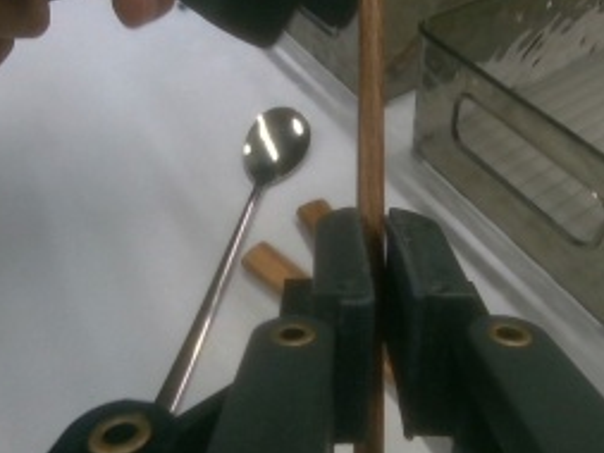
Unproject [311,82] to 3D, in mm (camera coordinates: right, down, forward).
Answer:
(7, -95, 337)

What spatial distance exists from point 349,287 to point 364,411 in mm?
18

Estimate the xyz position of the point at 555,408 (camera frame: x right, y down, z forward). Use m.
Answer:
(0.027, 0.019, 0.054)

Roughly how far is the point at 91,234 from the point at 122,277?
3.5cm

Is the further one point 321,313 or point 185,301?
point 185,301

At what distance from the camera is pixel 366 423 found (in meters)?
0.077

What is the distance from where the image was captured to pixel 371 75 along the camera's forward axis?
3.62 inches

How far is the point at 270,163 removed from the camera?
0.936 feet

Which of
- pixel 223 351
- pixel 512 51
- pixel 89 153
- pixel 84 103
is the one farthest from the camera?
pixel 84 103

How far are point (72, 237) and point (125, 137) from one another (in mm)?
75

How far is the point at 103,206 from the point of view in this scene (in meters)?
0.284

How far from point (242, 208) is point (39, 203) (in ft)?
0.371

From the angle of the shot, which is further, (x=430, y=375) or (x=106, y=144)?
(x=106, y=144)

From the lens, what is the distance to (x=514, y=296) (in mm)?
229

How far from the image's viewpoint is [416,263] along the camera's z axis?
3.10 inches

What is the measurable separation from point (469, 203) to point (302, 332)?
0.214 m

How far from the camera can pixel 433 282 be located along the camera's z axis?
0.073m

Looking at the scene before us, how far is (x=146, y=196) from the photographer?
0.286 metres

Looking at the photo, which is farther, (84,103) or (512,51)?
(84,103)

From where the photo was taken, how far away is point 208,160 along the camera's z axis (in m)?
0.299

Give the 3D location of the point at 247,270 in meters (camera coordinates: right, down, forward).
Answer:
(-0.025, 0.021, 0.245)

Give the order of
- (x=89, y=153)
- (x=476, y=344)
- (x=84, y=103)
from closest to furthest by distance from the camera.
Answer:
1. (x=476, y=344)
2. (x=89, y=153)
3. (x=84, y=103)

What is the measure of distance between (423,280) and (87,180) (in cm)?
26.5
